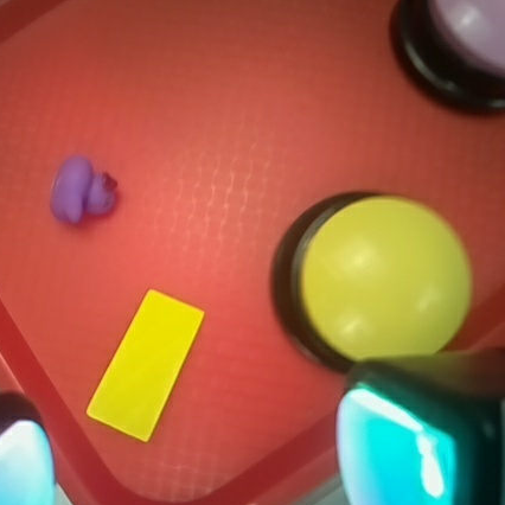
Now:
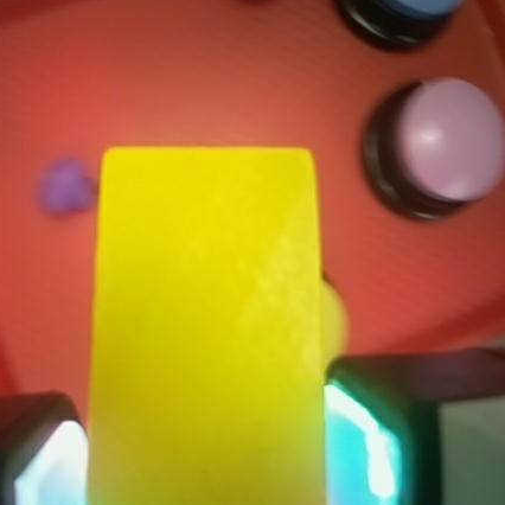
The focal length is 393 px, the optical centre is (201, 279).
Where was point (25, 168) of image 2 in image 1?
[32, 191]
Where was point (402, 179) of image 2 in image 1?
[468, 68]
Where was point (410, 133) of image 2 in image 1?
[453, 10]
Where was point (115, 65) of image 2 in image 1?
[101, 58]
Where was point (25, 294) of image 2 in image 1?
[62, 329]
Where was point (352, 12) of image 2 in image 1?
out of view
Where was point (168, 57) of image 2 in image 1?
[154, 31]
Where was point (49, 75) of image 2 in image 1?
[35, 90]
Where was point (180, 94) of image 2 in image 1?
[177, 63]
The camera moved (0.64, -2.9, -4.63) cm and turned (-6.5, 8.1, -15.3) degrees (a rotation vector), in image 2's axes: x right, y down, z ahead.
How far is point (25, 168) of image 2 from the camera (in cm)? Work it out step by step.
In image 1: (32, 191)
Lens distortion: small
Corrected for the turn = (32, 191) rotated by (6.5, -8.1, 15.3) degrees = (-7, 80)
Shift in y = 80 − 168 = -88 px
Pixels from centre = 80 − 279 = -199 px
Depth = (focal length × move down − pixels from centre × move ahead) / shift = (393 × (-2.9) − (-199) × (-4.63)) / (-88) = (-1139.7 − 921.37) / (-88) = -2061.07 / (-88) = 23.4 cm
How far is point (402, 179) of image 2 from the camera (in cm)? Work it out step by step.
In image 1: (468, 68)
Lens distortion: too large to triangulate
Depth by eye ≈ 22.7 cm
